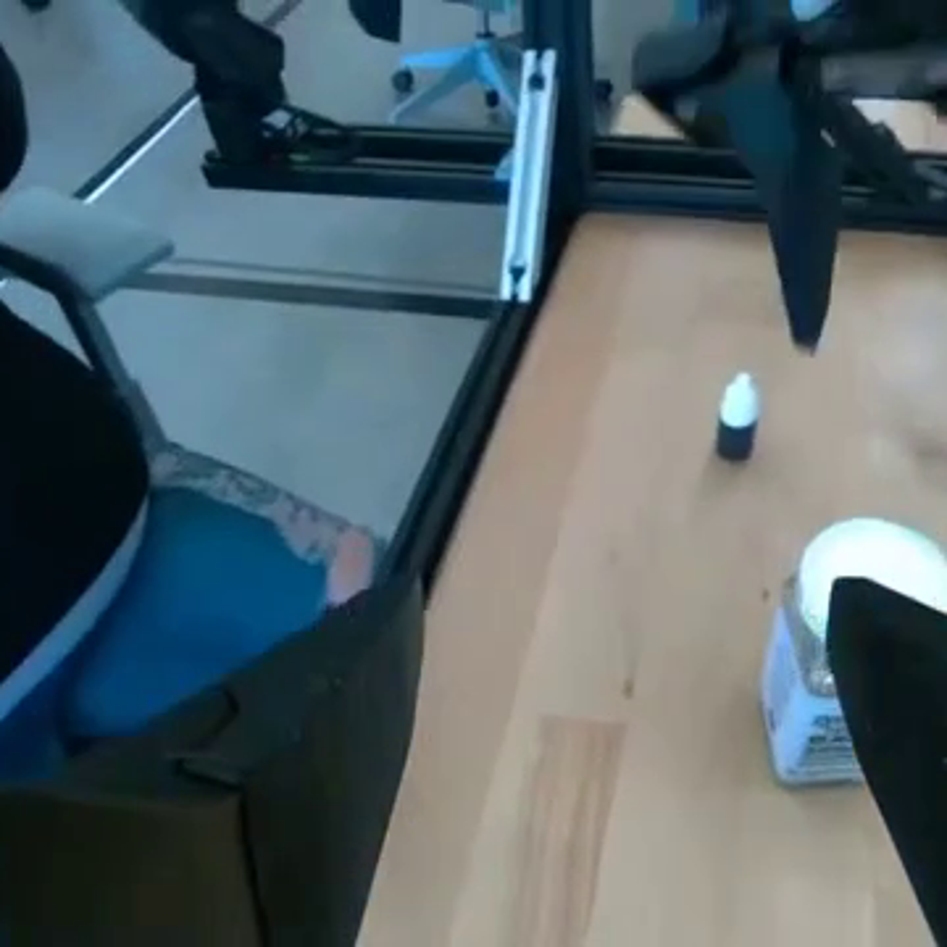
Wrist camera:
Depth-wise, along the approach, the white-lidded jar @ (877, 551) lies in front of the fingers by 5 inches.
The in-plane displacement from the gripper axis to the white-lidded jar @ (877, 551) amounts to 3 inches to the right and 2 inches down.
